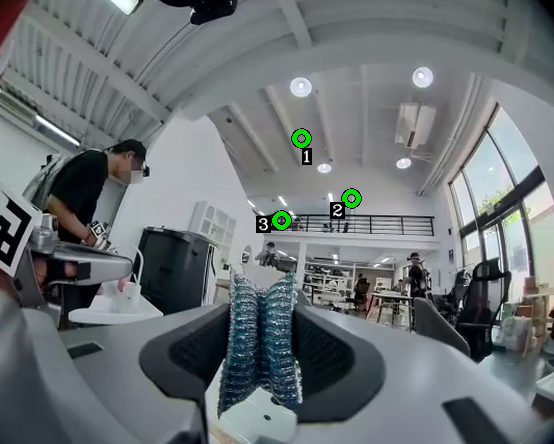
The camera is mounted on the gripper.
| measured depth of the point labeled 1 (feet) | 17.8 |
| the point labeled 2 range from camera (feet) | 19.2 |
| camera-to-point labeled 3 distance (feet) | 21.7 |
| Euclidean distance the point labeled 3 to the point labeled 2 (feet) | 9.8 |
